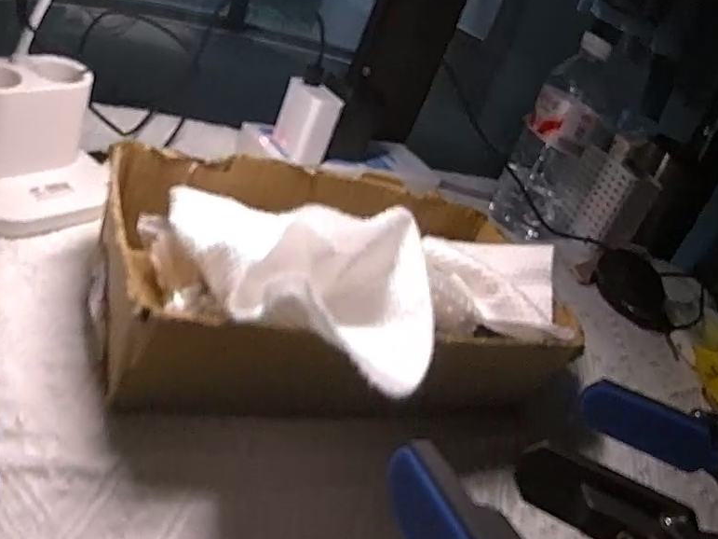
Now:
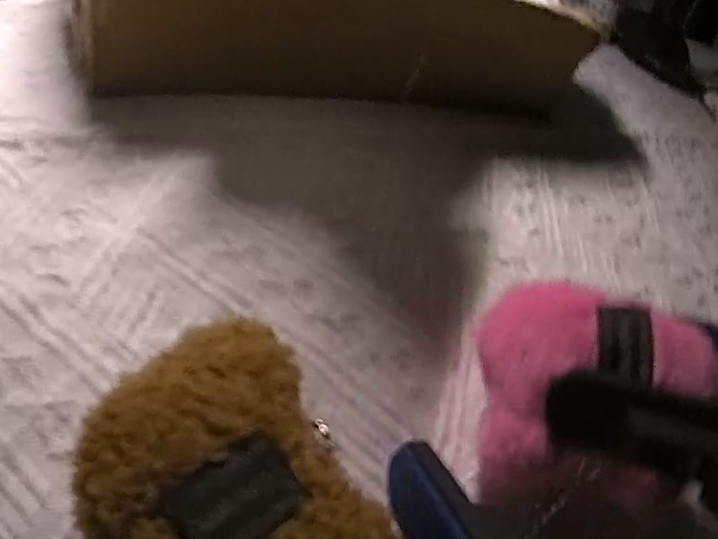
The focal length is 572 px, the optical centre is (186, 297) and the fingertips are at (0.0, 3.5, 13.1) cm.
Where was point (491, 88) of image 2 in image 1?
[472, 401]
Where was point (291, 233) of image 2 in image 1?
out of view
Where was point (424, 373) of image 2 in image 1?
out of view
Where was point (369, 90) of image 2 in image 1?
[361, 410]
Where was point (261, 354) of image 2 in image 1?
out of view
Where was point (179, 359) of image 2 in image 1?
out of view
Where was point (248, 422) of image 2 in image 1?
out of view
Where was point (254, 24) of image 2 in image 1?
[270, 374]
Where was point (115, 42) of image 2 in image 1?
[141, 382]
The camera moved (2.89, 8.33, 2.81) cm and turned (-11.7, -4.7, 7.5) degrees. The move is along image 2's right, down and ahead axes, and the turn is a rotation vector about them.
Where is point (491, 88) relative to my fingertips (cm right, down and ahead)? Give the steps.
In image 1: (472, 401)
Lens distortion: too large to triangulate
Depth by eye ≈ 24.6 cm
Right of the camera ≈ 15.4 cm
Down from the camera ≈ -10.6 cm
Offset = (right, down, depth) − fingertips = (15.4, -10.6, 24.6) − (0.0, 3.5, 13.1) = (15.4, -14.1, 11.5) cm
If I closed now, would that point be between the fingertips? no
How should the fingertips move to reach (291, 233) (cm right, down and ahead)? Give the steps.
In image 1: out of view, so can't triangulate
Depth by eye ≈ 18.1 cm
Right of the camera = (x − centre x) × depth ÷ focal length = (291 − 186) × 18.1 ÷ 572 = 3.3 cm
Down from the camera = (y − centre y) × depth ÷ focal length = (233 − 297) × 18.1 ÷ 572 = -2.0 cm
Offset = (right, down, depth) − fingertips = (3.3, -2.0, 18.1) − (0.0, 3.5, 13.1) = (3.3, -5.5, 5.0) cm
If I closed now, would that point be between the fingertips? no
